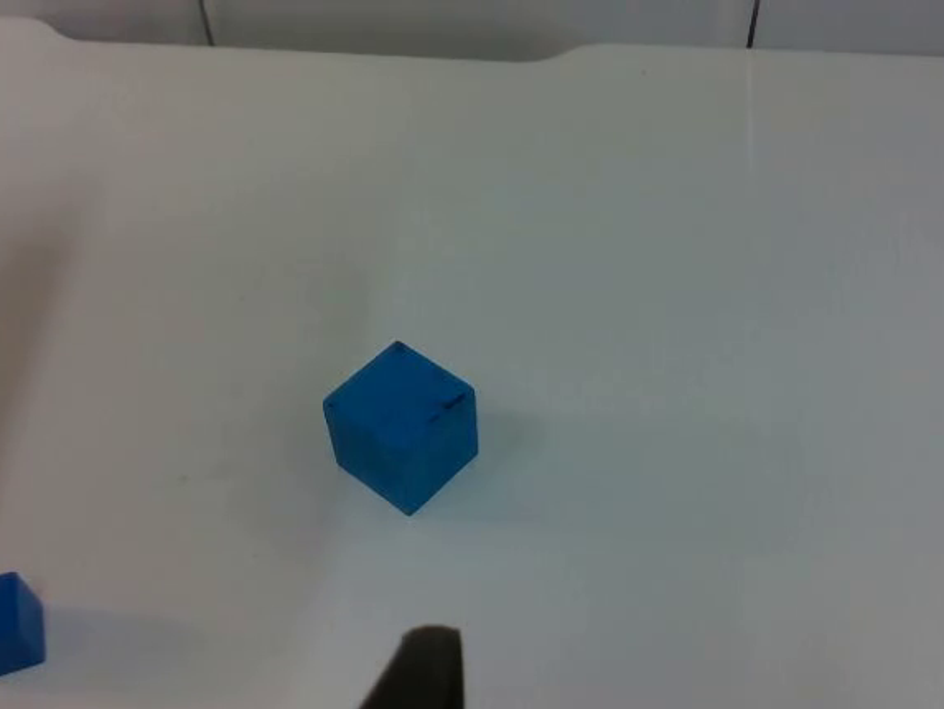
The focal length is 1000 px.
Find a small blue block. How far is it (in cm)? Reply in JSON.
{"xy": [402, 419], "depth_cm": 43.9}
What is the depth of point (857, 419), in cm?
50.0
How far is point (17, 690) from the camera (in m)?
0.416
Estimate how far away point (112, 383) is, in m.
0.524
